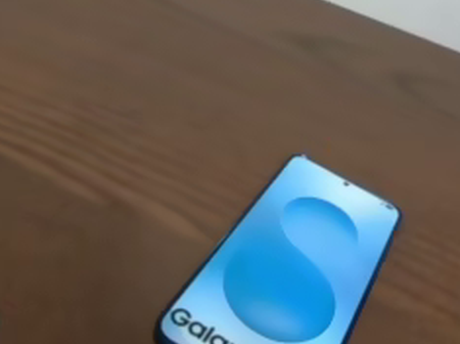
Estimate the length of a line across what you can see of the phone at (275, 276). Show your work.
Real size: about 7.3 cm
Edges: (222, 243), (353, 325)
Apparent size = sqrt((353 - 222)^2 + (325 - 243)^2) = 155 px
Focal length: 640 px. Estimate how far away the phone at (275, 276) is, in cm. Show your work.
Distance from the camera = focal length * real size / apparent size = 640 * 7.3 / 155 = 30.1 cm
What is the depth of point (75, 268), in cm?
28.4
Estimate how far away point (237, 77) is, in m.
0.46
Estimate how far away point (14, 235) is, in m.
0.29
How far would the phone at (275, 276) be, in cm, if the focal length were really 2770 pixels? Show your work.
Distance from the camera = focal length * real size / apparent size = 2770 * 7.3 / 155 = 130.5 cm
